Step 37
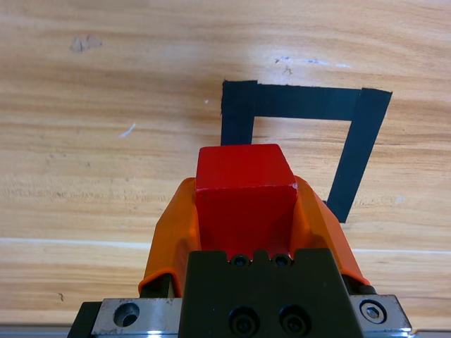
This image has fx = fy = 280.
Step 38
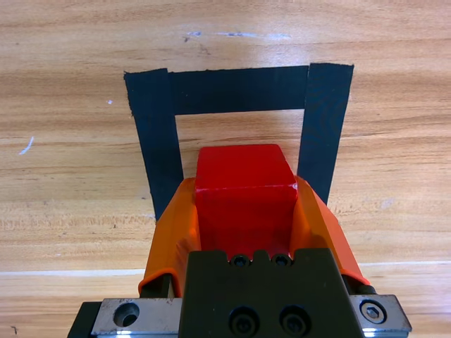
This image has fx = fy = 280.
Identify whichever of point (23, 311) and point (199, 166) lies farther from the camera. point (23, 311)
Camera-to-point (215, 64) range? 122 mm
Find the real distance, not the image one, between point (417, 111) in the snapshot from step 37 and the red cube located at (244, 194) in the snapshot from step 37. 138 mm
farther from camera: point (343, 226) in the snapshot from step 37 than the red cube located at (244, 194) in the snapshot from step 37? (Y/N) Y
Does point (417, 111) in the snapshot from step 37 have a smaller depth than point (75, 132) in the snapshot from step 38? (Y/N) N
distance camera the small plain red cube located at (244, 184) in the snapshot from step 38 110 mm
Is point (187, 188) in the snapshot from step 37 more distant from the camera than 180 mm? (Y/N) N
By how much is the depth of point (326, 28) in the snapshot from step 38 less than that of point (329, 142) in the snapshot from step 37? 68 mm
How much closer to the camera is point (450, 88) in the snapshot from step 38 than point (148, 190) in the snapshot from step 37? 71 mm
